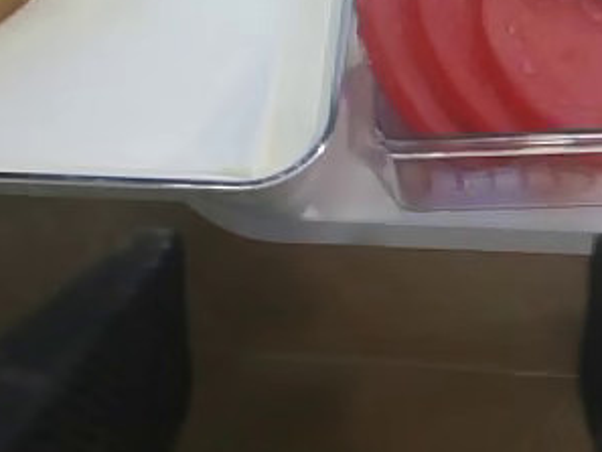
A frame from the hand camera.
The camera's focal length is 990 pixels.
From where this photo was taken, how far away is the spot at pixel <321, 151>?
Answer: 31.5cm.
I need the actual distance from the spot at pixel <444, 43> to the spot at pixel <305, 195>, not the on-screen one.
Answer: 7.5cm.
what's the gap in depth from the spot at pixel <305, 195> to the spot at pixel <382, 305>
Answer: 85.6cm.
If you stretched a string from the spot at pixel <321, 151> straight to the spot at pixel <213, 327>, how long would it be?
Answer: 90.5cm.
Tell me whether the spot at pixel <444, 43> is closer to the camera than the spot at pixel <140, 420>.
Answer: Nope.
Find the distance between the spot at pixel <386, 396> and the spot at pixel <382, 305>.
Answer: 10.9cm.
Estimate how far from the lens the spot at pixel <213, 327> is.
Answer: 120.2cm.
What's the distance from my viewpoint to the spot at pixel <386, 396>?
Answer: 114.1cm.
